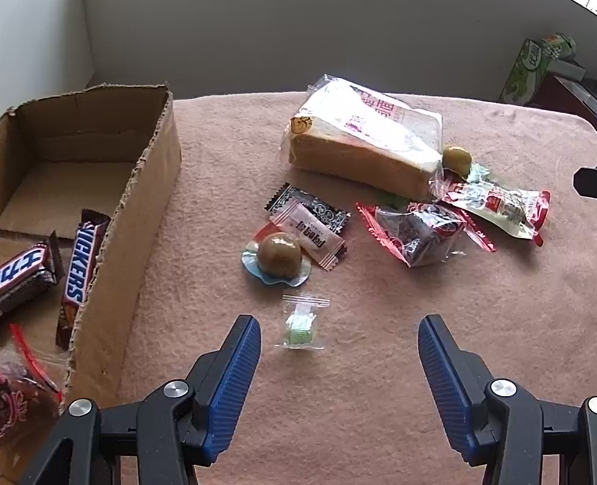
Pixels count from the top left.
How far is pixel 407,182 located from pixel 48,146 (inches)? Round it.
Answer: 12 inches.
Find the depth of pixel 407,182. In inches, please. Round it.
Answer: 9 inches.
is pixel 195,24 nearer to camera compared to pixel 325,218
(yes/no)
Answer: No.
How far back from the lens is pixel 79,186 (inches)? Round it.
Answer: 9 inches.
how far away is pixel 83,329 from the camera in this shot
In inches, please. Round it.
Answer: 4 inches.
